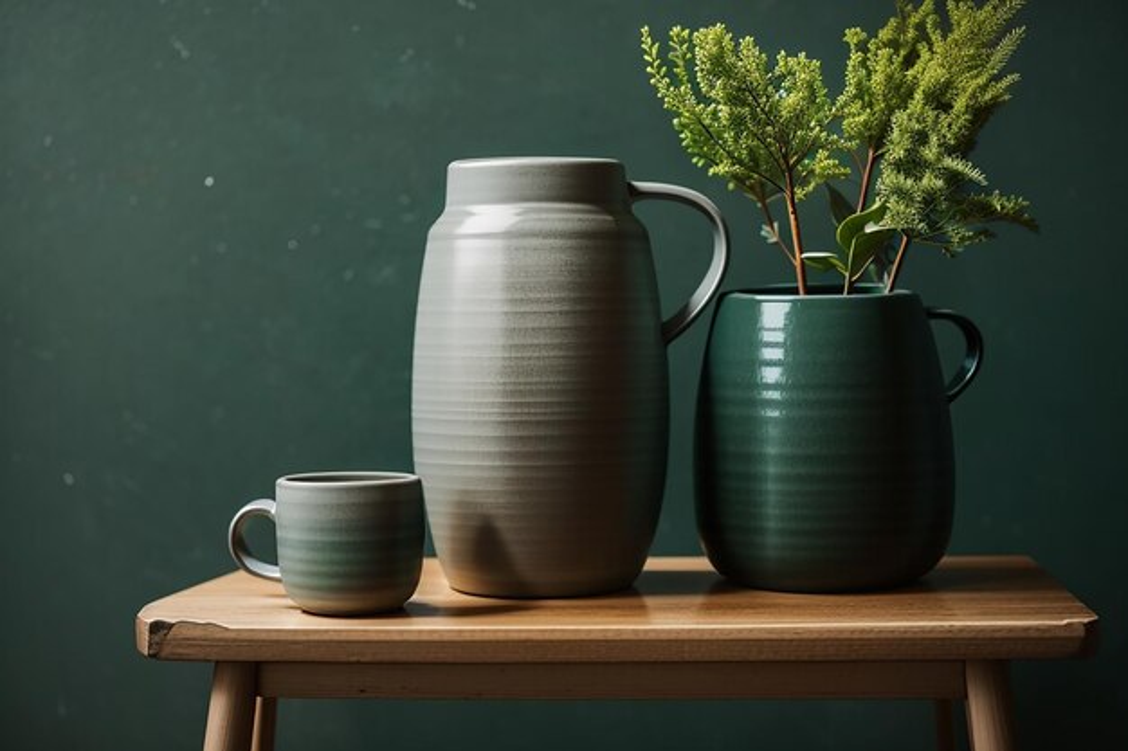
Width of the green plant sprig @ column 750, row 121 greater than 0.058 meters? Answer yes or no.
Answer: yes
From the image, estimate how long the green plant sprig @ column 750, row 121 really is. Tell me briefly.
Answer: The real-world length of the green plant sprig @ column 750, row 121 comes to approximately 0.18 meters.
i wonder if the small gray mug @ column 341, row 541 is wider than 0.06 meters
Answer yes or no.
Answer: yes
